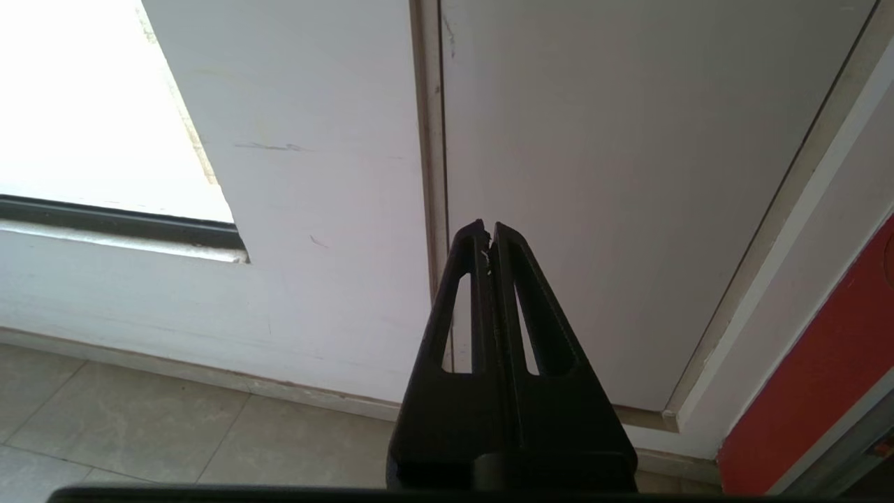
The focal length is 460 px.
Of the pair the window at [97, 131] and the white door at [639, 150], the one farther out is the window.
